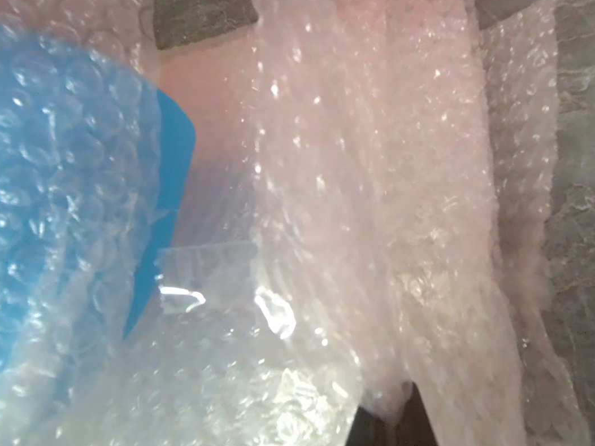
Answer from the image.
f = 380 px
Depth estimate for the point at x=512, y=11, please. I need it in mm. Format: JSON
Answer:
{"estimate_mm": 167}
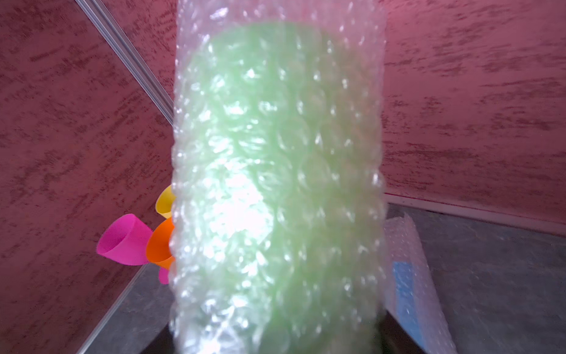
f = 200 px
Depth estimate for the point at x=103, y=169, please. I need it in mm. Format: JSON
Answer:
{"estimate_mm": 502}
